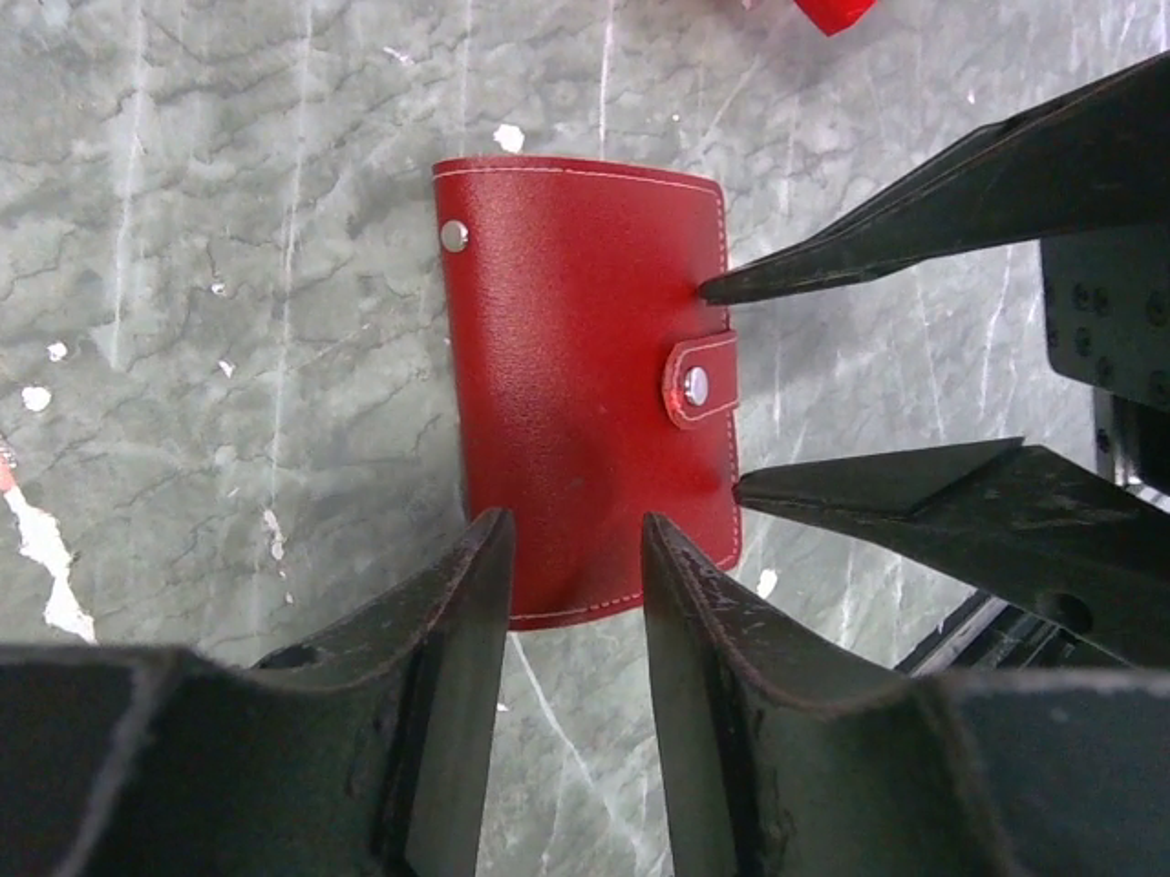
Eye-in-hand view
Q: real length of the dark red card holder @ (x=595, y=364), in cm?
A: 10.6 cm
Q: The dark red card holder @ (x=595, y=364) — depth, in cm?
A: 16.6 cm
